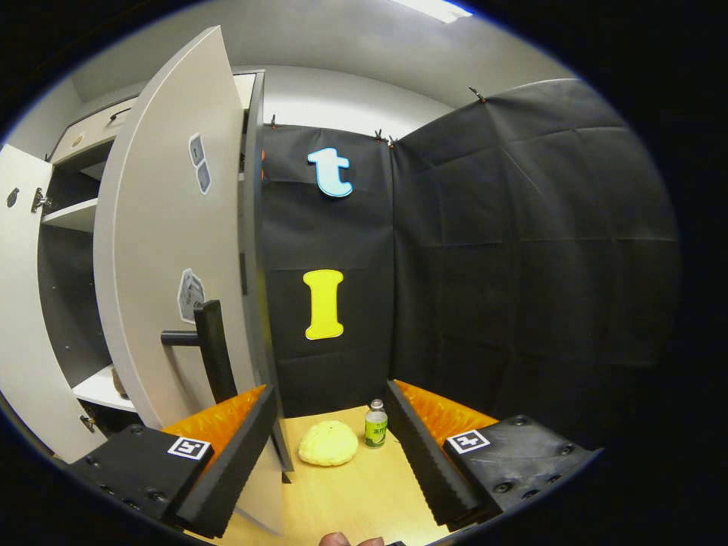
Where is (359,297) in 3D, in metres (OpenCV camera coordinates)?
(-0.022, 0.132, 1.143)

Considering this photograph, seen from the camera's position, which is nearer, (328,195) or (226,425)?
(226,425)

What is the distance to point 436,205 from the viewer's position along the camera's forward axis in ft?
3.31

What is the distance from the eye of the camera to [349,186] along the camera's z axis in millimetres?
1114

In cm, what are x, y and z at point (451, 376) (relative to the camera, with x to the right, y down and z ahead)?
(40.1, 49.9, 93.0)

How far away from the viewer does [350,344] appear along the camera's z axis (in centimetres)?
111.8

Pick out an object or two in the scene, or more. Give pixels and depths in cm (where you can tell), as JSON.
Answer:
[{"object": "small green-labelled bottle", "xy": [374, 425], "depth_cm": 57.9}, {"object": "wooden floor", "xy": [357, 494]}]

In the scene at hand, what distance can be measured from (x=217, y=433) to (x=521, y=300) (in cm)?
83.5

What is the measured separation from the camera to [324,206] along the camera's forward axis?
3.479 feet

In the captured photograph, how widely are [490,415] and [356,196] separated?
126.0 centimetres

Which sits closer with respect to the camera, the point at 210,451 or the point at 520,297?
the point at 210,451

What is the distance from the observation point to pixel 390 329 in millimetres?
1236

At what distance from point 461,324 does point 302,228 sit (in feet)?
2.63

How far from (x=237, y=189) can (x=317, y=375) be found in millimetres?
994

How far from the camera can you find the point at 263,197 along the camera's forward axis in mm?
919

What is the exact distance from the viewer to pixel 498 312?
29.61 inches

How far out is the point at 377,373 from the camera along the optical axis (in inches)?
47.25

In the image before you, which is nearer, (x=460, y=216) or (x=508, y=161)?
(x=508, y=161)
